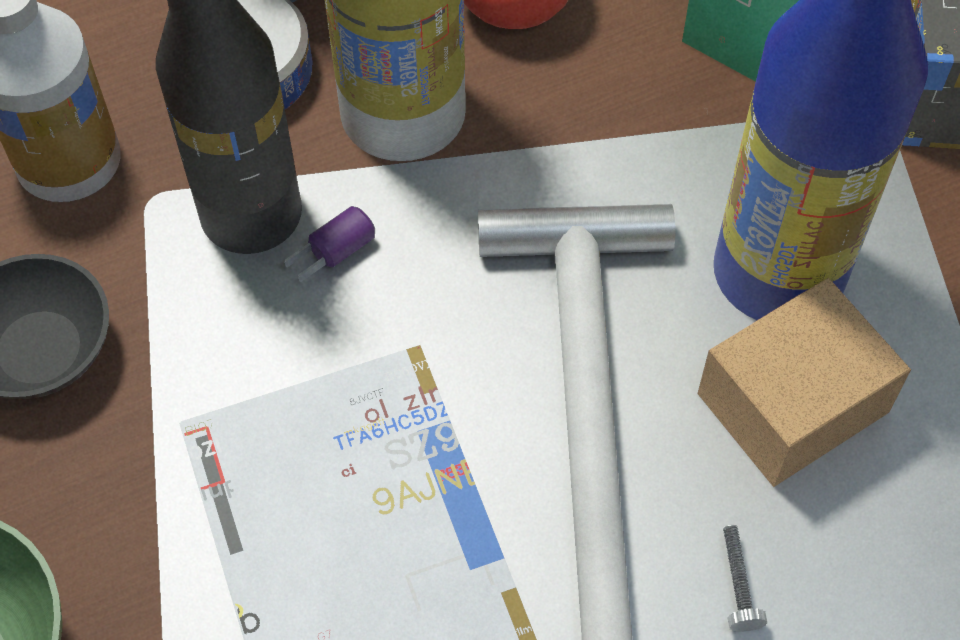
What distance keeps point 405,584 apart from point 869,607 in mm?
235

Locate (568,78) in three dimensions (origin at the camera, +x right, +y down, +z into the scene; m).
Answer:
(0.054, -0.148, 0.954)

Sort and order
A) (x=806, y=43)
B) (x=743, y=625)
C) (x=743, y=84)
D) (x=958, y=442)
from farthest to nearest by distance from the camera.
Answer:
1. (x=743, y=84)
2. (x=958, y=442)
3. (x=743, y=625)
4. (x=806, y=43)

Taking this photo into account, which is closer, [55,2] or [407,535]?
[407,535]

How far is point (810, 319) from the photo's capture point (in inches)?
31.90

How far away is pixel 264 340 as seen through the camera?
0.864 meters

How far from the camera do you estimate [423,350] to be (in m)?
0.860

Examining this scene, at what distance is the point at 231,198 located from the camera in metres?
0.843

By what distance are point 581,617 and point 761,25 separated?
36.8 cm

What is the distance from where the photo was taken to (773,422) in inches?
30.75

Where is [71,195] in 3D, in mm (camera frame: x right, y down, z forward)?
(-238, -73, 906)

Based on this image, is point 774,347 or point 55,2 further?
point 55,2

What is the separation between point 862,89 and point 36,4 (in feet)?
1.387

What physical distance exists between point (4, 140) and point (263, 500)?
257mm

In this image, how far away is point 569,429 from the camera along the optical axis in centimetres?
81.7

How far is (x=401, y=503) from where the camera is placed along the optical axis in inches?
31.61

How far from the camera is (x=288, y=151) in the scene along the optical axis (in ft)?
2.781
